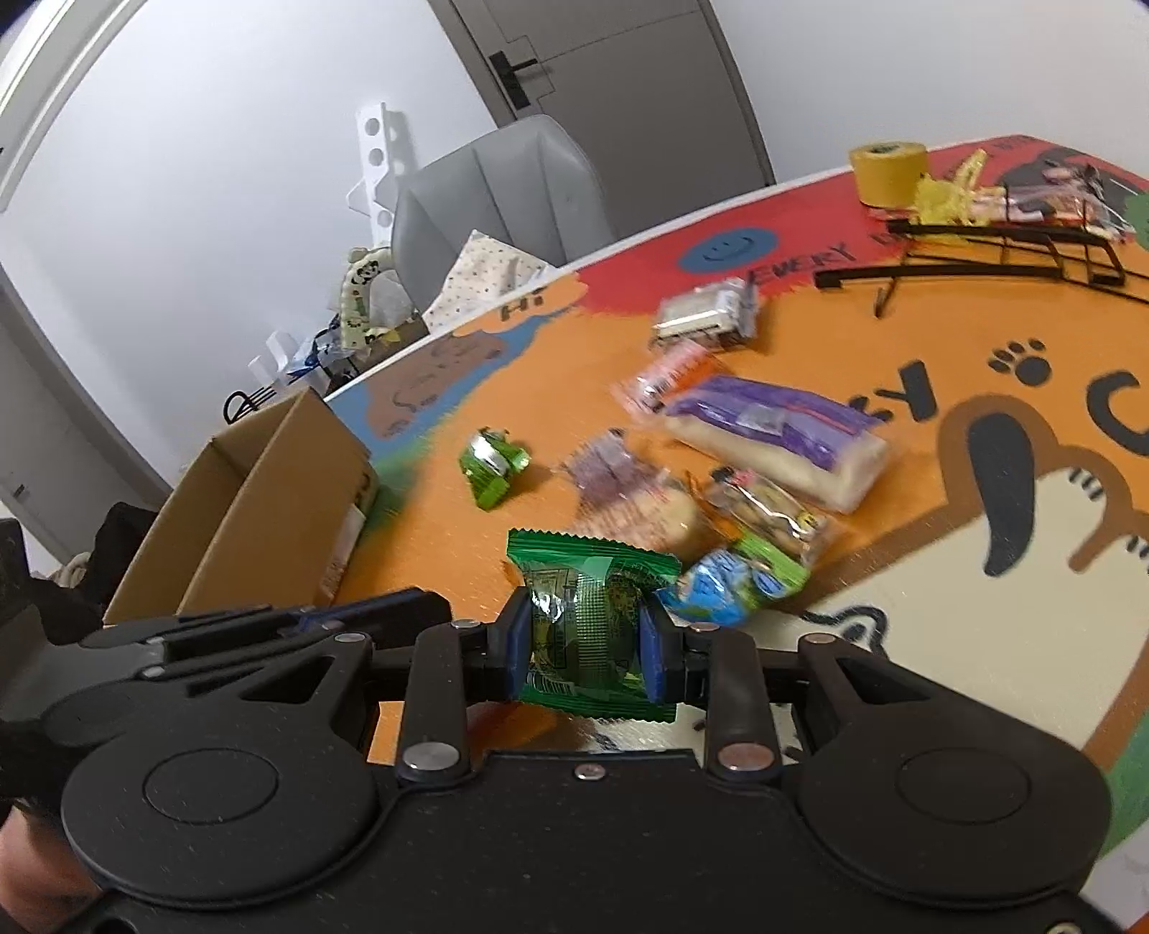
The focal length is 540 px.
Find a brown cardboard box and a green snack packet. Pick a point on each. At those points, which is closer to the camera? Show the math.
Brown cardboard box: pixel (261, 520), depth ≈ 28.3 cm
Green snack packet: pixel (588, 585), depth ≈ 13.3 cm
Depths: 13.3 < 28.3
Closer to the camera: green snack packet
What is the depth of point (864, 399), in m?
0.264
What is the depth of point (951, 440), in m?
0.221
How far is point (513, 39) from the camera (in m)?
1.384
